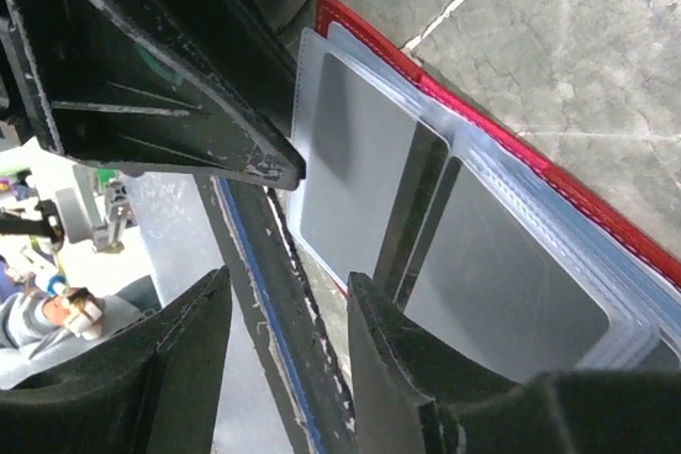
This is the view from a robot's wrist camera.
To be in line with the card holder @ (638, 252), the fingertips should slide 7.4 cm right.
